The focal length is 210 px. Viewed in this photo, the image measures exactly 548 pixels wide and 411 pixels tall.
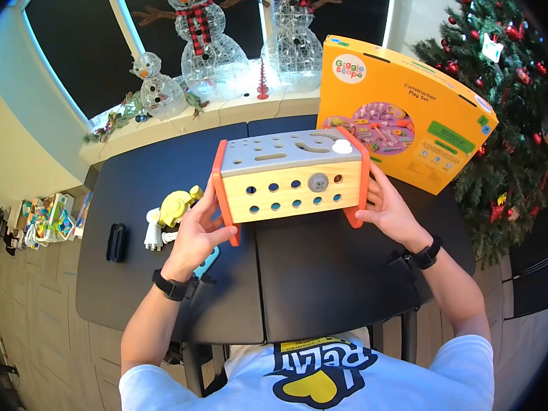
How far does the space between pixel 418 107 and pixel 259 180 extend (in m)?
0.348

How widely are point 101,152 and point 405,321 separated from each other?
2.060 meters

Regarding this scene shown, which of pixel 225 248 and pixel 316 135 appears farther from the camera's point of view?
pixel 225 248

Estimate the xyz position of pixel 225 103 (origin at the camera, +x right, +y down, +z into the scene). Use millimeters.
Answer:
(-319, -681, 1262)

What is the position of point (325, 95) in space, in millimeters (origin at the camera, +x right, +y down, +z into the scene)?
(111, -230, 393)

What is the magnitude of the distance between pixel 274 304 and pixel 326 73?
0.470 m

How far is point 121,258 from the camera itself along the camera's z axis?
1.438 feet

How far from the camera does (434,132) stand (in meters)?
0.334

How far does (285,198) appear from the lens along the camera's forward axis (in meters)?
0.342

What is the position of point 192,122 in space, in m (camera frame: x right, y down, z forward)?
(-0.551, -0.565, 1.276)

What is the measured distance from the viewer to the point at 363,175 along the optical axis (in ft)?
1.055

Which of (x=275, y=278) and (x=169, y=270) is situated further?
(x=275, y=278)

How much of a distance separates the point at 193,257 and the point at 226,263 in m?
0.156

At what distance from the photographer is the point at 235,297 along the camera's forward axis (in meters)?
0.410

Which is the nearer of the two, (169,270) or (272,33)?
(169,270)

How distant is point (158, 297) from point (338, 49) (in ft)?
1.712

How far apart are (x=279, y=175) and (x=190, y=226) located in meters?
0.156

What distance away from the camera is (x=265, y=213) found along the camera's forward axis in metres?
0.352

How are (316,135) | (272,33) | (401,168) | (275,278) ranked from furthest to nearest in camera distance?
(272,33) > (401,168) > (275,278) > (316,135)

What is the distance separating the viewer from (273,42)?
99.6cm

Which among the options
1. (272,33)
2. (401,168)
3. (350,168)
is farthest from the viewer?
(272,33)

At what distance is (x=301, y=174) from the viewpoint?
32.1 cm

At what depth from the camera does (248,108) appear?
1274 mm
